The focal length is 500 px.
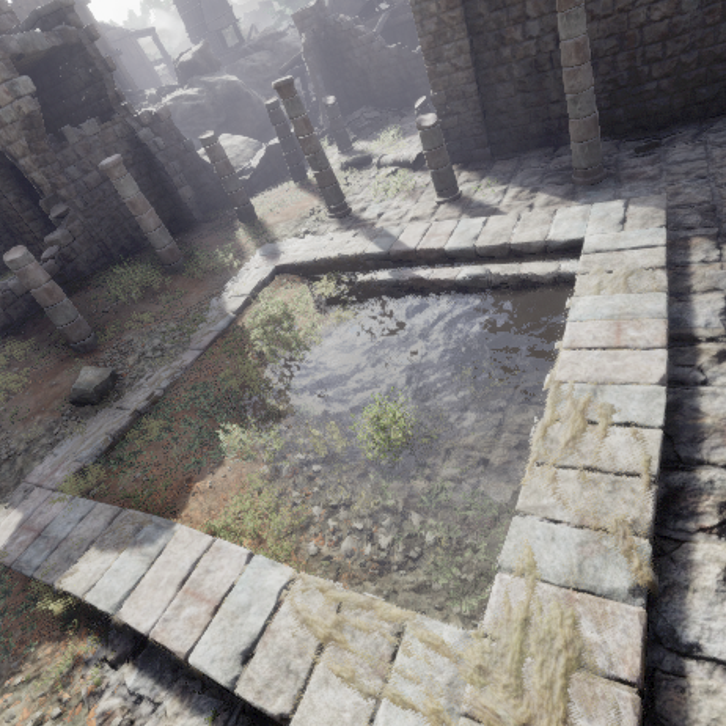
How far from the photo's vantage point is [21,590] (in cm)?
718

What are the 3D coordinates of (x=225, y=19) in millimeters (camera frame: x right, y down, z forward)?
(-13603, -34033, 47869)

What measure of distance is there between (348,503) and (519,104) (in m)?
12.0

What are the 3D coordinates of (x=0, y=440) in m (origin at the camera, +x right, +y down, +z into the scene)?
(-7.31, 1.55, 10.15)

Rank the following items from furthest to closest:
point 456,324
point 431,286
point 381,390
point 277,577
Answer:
point 431,286, point 456,324, point 381,390, point 277,577

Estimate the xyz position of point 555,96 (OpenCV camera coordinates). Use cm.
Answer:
(507, -703, 1295)

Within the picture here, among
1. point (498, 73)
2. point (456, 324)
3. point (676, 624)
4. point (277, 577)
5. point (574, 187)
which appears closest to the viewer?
point (676, 624)

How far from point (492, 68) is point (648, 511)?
12414 millimetres

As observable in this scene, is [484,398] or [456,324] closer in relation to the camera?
[484,398]

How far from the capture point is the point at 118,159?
12426 millimetres

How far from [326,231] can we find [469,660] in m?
11.9

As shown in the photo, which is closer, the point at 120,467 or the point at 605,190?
the point at 120,467

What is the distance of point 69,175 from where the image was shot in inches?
549

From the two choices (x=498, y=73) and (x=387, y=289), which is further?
(x=498, y=73)

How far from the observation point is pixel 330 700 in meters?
4.54

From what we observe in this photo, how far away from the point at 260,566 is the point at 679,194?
9.83 metres

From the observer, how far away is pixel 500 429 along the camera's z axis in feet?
22.9

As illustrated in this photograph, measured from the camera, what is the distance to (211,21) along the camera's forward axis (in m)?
46.7

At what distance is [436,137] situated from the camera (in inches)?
475

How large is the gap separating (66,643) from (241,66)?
4803 cm

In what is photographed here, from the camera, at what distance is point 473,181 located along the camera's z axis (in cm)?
1360

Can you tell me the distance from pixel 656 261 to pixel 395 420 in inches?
184

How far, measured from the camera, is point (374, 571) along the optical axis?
5940mm
